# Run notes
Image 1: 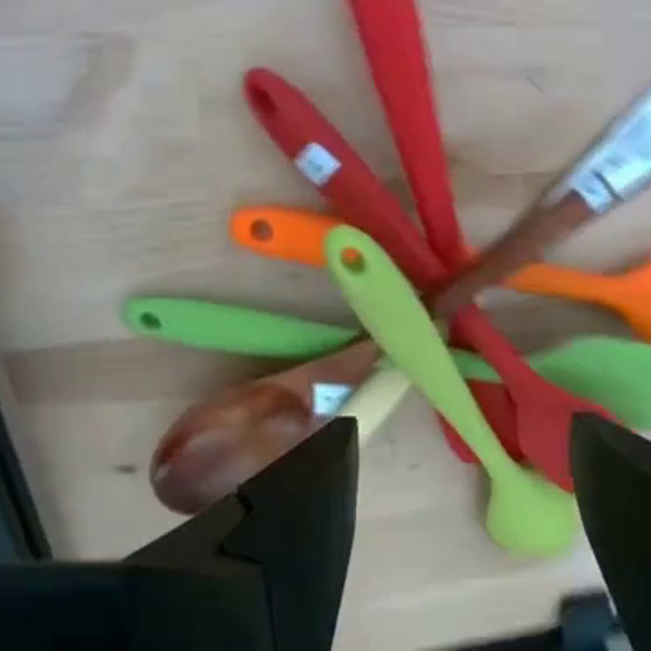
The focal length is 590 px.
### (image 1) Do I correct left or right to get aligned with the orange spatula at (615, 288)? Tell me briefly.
Hmm, right.

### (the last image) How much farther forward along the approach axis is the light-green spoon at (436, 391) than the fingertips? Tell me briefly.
0.087 meters forward.

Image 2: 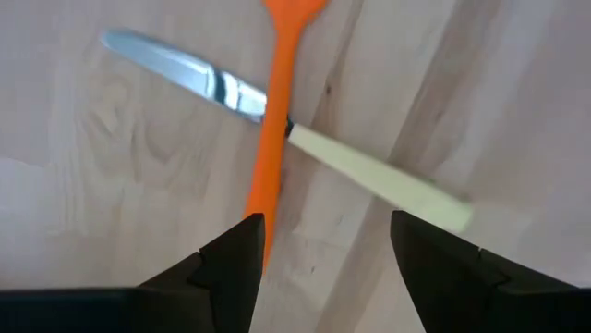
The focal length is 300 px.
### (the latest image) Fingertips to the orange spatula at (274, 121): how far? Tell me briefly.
Something like 0.072 meters.

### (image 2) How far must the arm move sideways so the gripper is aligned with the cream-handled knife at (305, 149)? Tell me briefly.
About 0.006 meters left.

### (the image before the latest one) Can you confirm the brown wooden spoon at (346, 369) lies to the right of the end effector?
No.

